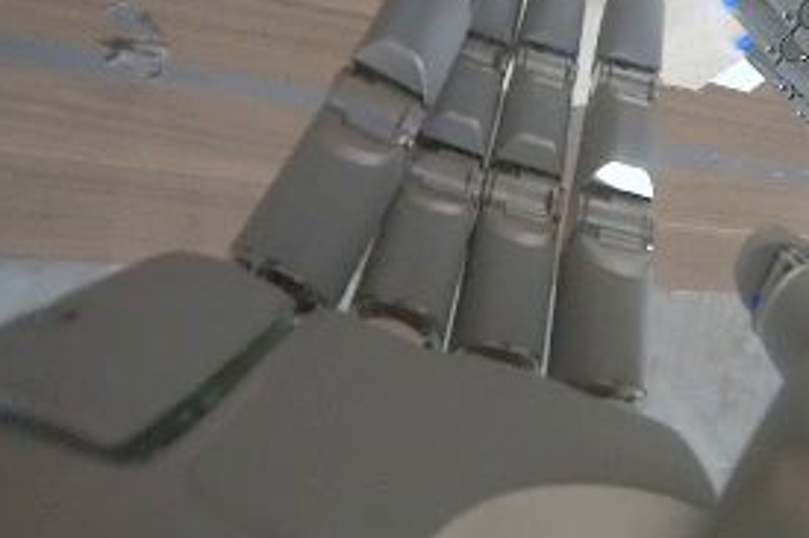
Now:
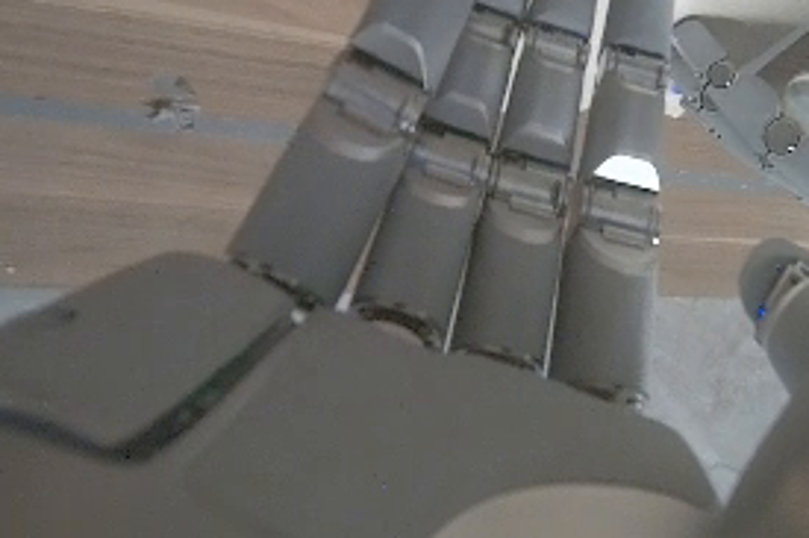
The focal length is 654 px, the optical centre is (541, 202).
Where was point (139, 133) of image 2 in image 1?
[96, 80]
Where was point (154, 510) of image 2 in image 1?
on the gripper
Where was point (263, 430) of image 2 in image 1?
on the gripper
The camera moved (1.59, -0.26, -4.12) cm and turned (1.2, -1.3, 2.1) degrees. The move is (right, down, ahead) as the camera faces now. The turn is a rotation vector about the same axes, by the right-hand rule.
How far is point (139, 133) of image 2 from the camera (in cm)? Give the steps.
Match in image 1: (96, 80)
Lens distortion: small, but non-square pixels can throw off triangulation
Depth ≈ 29.3 cm
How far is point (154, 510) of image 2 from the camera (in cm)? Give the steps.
Match in image 1: it moves with the camera, so can't triangulate
Depth ≈ 5.1 cm
